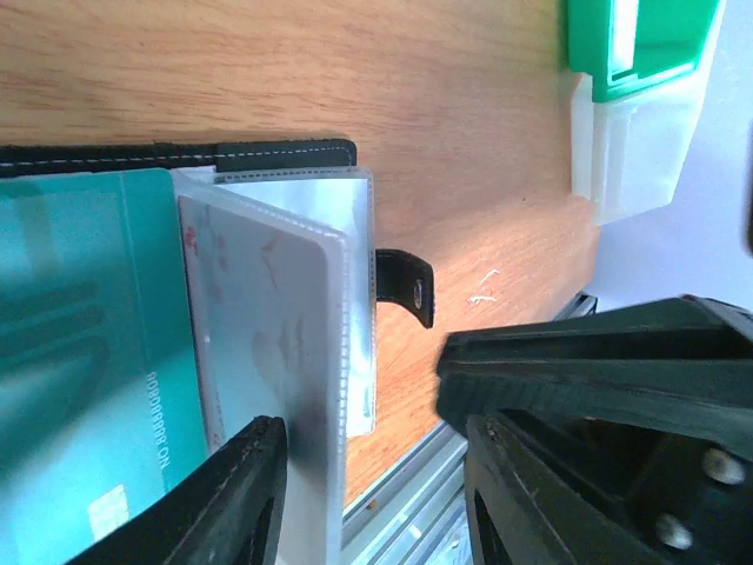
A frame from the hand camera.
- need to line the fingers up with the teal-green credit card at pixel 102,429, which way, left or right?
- Left.
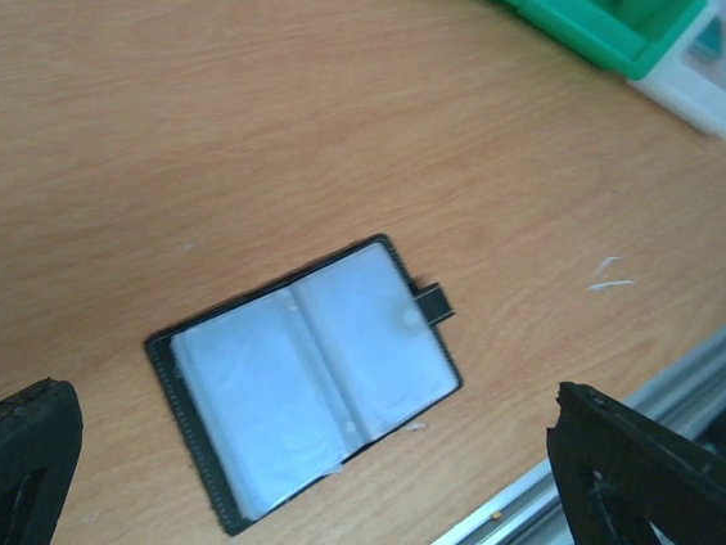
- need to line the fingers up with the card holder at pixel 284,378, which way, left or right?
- Left.
